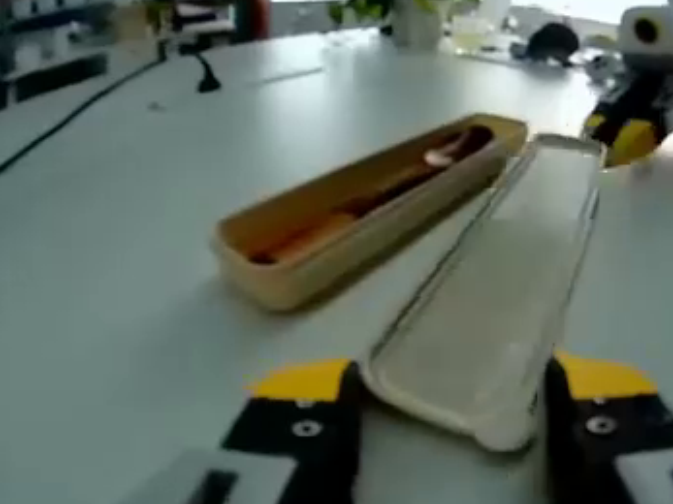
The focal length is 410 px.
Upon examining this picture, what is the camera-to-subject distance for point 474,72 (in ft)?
1.97

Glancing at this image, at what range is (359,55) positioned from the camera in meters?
0.77

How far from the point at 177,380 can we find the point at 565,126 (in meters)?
0.39

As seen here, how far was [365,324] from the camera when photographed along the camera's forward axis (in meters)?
0.15

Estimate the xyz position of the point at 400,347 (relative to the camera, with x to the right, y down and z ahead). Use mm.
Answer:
(20, 33, 136)

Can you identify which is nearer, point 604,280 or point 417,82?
point 604,280

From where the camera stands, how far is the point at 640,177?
0.777ft

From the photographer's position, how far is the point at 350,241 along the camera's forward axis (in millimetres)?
170

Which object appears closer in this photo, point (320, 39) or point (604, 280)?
point (604, 280)

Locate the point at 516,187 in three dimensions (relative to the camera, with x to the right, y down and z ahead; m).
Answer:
(0.107, -0.038, 0.224)

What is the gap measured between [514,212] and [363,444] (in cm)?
15.1

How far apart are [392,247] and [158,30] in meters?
3.19

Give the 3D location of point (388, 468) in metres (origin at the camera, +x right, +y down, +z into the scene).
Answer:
(0.010, 0.061, 0.103)

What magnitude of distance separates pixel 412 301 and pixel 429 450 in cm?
6.3

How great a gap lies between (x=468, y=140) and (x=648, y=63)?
19.0 cm

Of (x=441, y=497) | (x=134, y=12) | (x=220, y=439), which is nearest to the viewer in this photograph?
(x=441, y=497)

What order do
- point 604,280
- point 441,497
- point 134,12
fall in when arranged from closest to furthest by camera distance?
point 441,497 < point 604,280 < point 134,12

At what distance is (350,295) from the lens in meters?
0.17

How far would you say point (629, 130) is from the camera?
22.1 cm

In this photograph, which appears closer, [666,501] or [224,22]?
[666,501]

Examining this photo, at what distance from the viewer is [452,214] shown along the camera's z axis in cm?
21.5

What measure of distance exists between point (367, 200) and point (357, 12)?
911 millimetres

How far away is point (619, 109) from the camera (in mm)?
258
